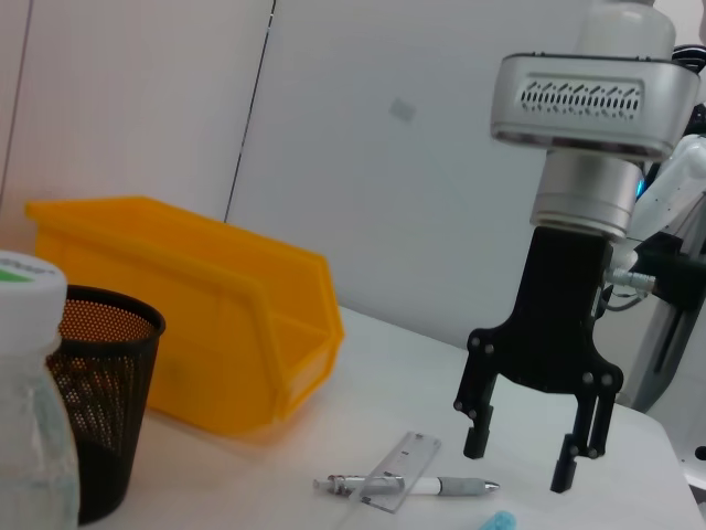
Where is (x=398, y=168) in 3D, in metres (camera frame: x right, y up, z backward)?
(0.067, 0.127, -0.852)

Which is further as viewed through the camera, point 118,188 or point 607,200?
point 118,188

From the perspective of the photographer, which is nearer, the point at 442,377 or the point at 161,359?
the point at 161,359

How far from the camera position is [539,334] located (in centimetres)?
36.2

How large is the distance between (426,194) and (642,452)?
0.38 meters

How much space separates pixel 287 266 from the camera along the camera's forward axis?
55.5 centimetres

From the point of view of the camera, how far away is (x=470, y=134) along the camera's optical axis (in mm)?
821

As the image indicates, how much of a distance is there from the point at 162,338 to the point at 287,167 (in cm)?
47.5

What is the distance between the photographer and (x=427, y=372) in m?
0.70

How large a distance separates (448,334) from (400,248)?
0.12 meters

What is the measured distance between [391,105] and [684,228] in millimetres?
1321

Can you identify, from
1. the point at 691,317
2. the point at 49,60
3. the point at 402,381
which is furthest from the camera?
the point at 691,317

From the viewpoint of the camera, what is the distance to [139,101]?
664 mm

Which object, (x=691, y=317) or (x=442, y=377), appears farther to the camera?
(x=691, y=317)

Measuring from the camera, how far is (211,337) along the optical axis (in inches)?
17.49

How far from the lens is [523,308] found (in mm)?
365

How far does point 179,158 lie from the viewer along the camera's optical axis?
0.76 m

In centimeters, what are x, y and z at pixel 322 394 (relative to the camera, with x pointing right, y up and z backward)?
(-2.0, -10.9, -58.0)

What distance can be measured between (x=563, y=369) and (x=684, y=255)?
168.1 cm

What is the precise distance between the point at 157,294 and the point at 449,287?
0.48m

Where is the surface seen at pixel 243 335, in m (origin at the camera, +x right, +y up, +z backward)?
(-0.066, -0.044, -0.436)

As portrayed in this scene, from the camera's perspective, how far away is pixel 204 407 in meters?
0.46

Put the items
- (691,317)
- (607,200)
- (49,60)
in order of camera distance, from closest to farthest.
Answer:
1. (607,200)
2. (49,60)
3. (691,317)
